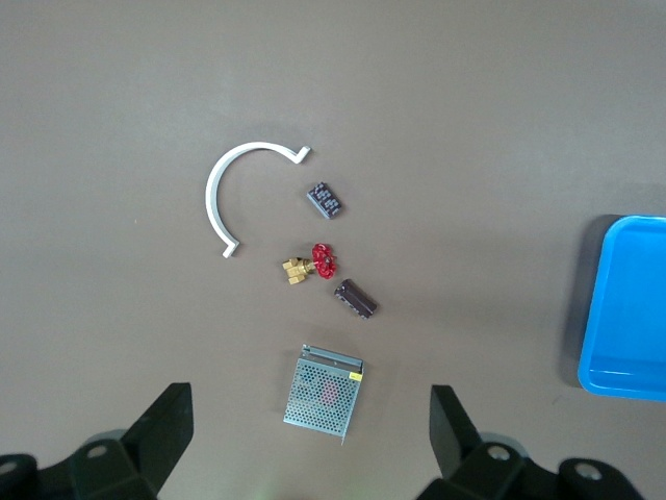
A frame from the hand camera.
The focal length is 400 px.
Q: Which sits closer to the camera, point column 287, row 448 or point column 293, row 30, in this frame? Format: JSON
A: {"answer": "point column 293, row 30"}
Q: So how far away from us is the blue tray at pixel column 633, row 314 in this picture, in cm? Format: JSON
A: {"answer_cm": 58.8}
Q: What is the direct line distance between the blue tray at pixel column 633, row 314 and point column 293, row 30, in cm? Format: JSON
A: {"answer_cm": 63.5}
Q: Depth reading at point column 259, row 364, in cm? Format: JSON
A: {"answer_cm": 64.5}
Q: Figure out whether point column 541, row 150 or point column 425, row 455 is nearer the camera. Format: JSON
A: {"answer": "point column 541, row 150"}
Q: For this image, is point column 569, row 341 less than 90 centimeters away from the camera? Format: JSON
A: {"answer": true}
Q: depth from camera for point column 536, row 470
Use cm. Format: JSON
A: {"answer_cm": 10.6}
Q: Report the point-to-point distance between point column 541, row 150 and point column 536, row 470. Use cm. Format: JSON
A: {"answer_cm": 54.9}
